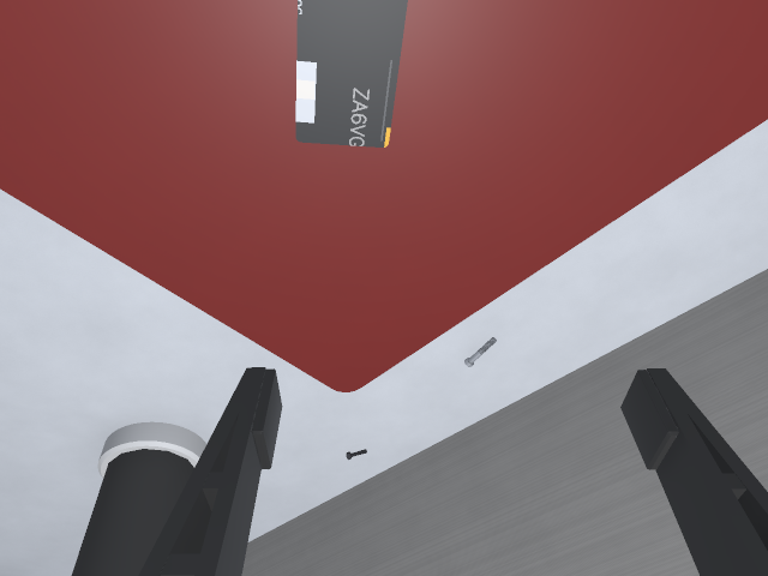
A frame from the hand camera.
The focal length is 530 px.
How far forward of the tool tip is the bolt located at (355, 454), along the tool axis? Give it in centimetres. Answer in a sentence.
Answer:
Depth-wise, along the approach, the bolt located at (355, 454) lies in front of the fingers by 22.0 cm.
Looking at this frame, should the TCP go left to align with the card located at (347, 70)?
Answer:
Yes.
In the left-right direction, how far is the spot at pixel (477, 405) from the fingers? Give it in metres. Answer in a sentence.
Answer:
Relative to the jaws, the side-to-side position of the spot at pixel (477, 405) is 0.072 m to the right.
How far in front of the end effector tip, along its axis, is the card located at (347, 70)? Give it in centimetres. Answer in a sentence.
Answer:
For the fingertips to be even with the card located at (347, 70), the arm must advance 21.6 cm.
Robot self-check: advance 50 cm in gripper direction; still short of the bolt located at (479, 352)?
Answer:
No.
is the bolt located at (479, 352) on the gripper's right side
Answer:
Yes.
